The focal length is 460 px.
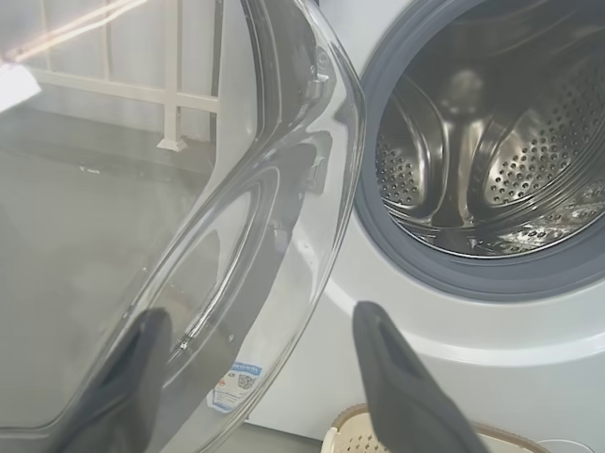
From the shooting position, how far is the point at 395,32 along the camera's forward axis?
0.40 meters

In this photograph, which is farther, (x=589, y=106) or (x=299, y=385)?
(x=299, y=385)

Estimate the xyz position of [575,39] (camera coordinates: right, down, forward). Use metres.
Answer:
(0.224, -0.154, 0.395)

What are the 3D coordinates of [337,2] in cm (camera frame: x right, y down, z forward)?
(2.8, -18.4, 38.7)

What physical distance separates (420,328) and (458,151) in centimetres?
20.3

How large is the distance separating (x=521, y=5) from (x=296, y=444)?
56.9 cm

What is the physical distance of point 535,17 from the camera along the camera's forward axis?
0.39 meters

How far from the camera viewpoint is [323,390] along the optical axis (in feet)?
1.91

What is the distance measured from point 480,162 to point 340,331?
0.762 feet

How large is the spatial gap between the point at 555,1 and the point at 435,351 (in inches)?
14.14

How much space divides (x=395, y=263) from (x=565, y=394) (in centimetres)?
24.7

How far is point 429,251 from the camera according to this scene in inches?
19.84

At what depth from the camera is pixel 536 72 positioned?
41.6 cm

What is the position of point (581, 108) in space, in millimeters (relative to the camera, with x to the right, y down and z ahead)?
(247, -105, 427)

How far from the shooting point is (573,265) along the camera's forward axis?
482mm

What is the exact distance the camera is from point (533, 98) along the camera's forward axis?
0.43 metres

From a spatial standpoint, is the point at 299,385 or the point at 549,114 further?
the point at 299,385

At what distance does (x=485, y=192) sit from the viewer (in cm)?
48.1

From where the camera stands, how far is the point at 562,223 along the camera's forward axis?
479 millimetres

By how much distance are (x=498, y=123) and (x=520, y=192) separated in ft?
0.25
